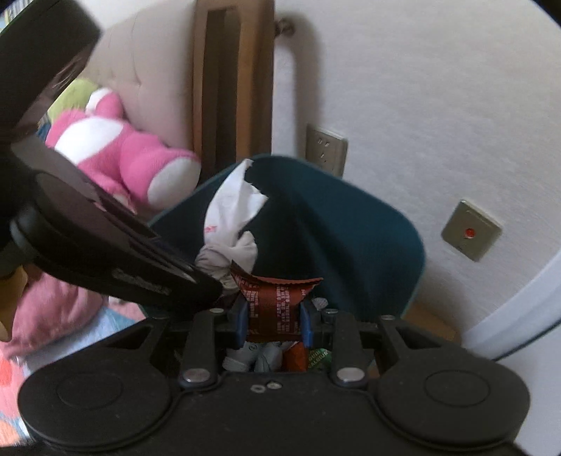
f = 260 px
the padded headboard seen at x=154, y=94 camera range = 48.5 centimetres
sensor-to-surface at x=298, y=99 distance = 40.6 centimetres
the surface at x=340, y=126 camera range = 38.8 centimetres
